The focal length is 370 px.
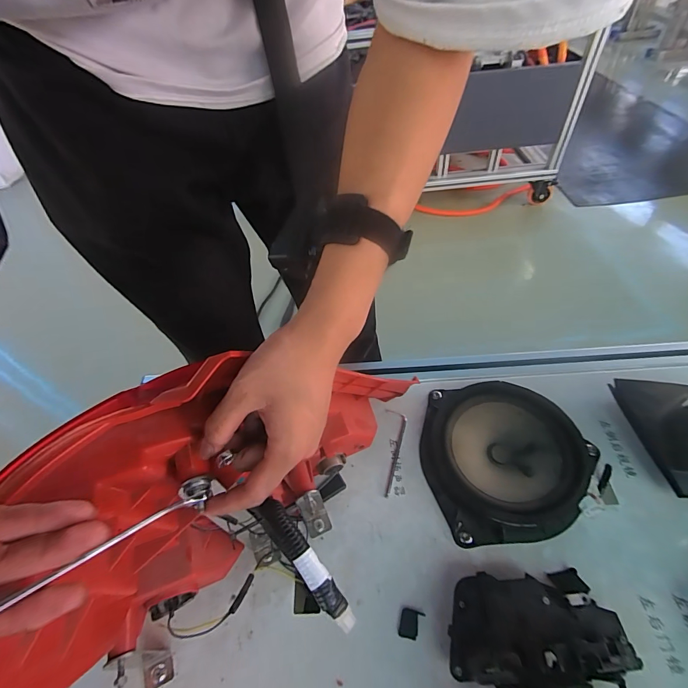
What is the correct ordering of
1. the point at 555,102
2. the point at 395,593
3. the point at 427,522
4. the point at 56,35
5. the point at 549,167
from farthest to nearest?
the point at 549,167 → the point at 555,102 → the point at 427,522 → the point at 395,593 → the point at 56,35

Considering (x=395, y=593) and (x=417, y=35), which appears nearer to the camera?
(x=417, y=35)

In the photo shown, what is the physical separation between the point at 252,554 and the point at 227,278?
1.050 ft

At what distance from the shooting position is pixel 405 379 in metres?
0.475

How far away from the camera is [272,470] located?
0.761 feet

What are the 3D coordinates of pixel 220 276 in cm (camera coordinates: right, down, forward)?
(-15.5, -8.5, 46.4)

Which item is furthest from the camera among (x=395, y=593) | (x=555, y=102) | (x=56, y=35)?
(x=555, y=102)

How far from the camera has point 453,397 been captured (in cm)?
46.7

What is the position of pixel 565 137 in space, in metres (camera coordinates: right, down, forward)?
(0.852, -0.791, 1.424)

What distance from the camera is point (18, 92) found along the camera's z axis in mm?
303

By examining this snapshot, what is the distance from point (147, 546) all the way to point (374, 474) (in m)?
0.240

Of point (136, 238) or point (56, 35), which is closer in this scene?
point (56, 35)

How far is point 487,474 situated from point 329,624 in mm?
219

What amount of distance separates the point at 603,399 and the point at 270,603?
437mm

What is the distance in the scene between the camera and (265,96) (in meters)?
0.359

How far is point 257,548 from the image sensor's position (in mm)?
389

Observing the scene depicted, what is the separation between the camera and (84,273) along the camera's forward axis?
1.532ft

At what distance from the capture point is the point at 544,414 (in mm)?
433

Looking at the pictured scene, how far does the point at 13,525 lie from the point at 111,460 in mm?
66

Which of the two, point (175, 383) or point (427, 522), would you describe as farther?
point (427, 522)

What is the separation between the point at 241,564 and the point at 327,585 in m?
0.208

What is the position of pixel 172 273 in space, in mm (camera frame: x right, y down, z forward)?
(-192, -79, 417)

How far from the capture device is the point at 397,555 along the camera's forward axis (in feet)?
1.235
